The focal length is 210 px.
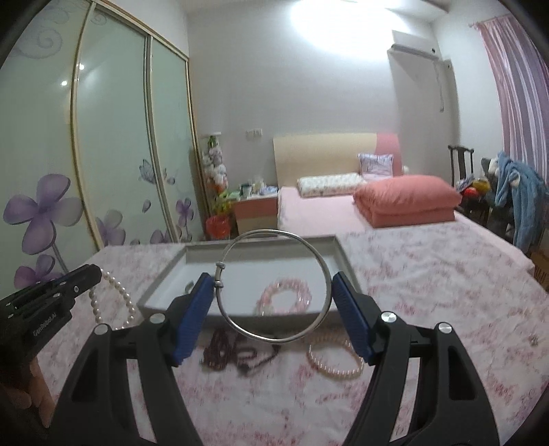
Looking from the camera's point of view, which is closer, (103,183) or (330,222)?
(103,183)

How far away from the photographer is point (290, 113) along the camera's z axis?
204.0 cm

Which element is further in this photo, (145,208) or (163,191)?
(163,191)

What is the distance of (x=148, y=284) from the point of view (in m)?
0.358

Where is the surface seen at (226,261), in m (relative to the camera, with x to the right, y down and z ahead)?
(-0.095, 0.077, 0.417)

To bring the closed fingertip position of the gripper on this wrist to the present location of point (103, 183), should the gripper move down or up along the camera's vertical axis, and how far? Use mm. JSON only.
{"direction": "up", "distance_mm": 269}

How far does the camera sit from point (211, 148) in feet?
6.669

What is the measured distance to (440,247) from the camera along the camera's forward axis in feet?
1.152

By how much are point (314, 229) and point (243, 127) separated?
1490 millimetres

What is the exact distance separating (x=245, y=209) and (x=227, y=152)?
0.694 metres

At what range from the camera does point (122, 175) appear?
3.493ft

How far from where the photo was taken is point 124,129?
1.040 meters

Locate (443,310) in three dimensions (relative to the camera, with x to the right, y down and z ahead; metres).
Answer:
(0.237, 0.122, 0.204)

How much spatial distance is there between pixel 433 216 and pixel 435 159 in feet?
5.538

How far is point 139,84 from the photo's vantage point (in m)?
1.106

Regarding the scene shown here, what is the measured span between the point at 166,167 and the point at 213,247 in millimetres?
1477

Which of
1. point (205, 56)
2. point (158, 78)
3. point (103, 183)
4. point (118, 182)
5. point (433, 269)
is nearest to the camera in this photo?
point (433, 269)

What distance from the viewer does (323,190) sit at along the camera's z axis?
182.5 centimetres

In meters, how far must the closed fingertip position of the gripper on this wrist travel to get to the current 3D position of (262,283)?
0.221

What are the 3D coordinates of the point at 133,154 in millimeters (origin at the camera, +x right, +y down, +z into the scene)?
(-972, -481, 1177)

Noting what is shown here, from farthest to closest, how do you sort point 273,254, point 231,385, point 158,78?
1. point 158,78
2. point 273,254
3. point 231,385

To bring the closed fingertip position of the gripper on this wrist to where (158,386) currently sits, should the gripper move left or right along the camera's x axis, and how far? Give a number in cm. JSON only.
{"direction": "left", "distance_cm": 3.5}

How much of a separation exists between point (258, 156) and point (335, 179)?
0.862 metres

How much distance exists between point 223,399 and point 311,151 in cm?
222.4

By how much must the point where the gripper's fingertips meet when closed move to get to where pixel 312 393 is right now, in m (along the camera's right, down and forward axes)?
(0.037, 0.129, 0.026)

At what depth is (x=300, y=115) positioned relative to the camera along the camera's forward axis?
204.3cm

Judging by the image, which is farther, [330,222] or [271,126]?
[271,126]
